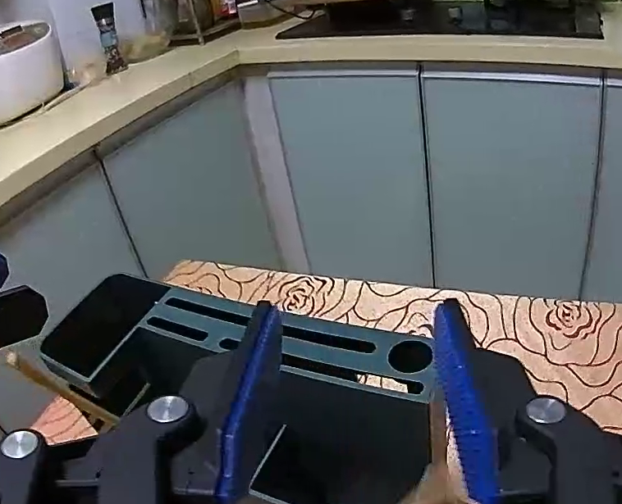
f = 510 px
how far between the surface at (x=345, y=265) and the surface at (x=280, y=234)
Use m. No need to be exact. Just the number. 0.20
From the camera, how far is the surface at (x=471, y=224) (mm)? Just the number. 1097
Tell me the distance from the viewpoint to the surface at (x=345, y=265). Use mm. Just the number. 1363
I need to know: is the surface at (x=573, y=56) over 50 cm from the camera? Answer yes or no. yes
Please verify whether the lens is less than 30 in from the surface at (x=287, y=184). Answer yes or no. no
